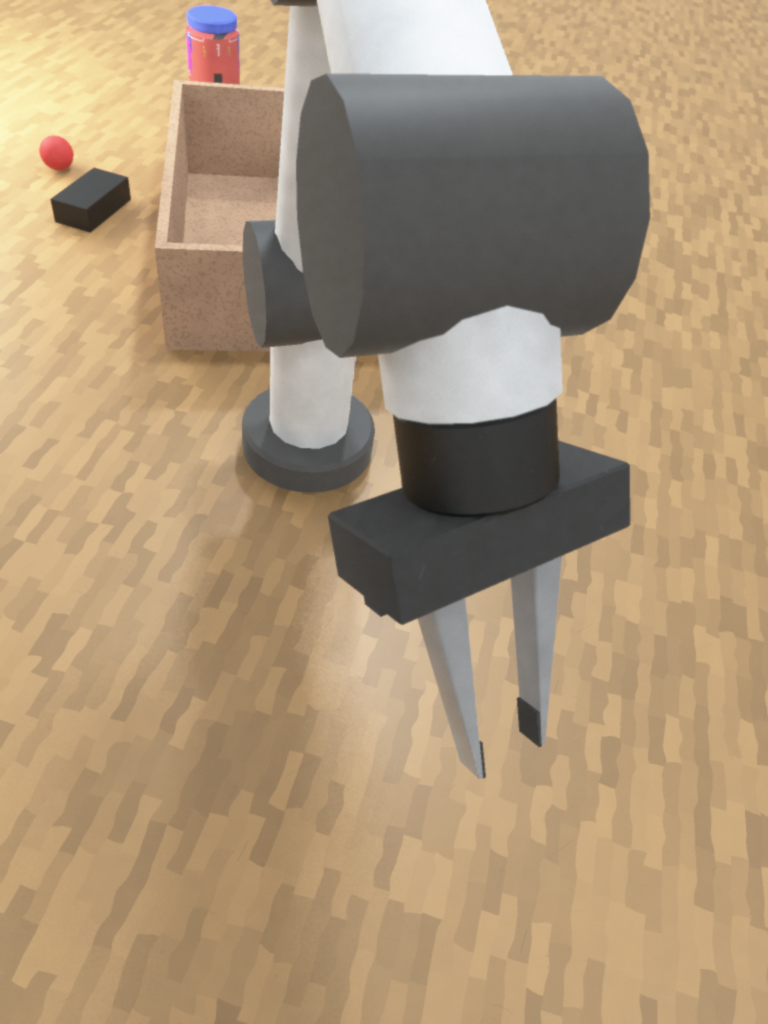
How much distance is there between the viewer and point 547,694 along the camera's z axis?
0.40 meters

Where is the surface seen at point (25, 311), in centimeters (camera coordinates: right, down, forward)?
(-39.0, -21.8, 85.5)

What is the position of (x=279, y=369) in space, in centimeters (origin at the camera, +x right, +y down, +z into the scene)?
(-8.9, -12.1, 66.7)

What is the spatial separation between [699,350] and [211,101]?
27.54 inches

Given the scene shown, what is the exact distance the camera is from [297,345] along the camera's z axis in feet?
2.08

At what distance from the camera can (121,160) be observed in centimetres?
109.9

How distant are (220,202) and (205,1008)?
926 millimetres

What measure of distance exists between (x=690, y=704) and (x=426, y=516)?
40.9 centimetres

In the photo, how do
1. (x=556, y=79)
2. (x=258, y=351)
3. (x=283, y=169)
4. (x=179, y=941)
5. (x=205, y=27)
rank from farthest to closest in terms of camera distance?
(x=205, y=27)
(x=258, y=351)
(x=283, y=169)
(x=179, y=941)
(x=556, y=79)

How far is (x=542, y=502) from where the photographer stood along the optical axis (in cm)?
32.8

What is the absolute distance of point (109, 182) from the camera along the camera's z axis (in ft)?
3.26

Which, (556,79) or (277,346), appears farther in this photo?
(277,346)

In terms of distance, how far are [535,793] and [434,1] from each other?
1.592 feet

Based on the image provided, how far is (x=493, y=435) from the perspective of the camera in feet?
0.98

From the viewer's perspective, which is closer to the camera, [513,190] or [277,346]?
[513,190]

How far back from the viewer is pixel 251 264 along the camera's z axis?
611mm

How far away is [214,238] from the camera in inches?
38.98
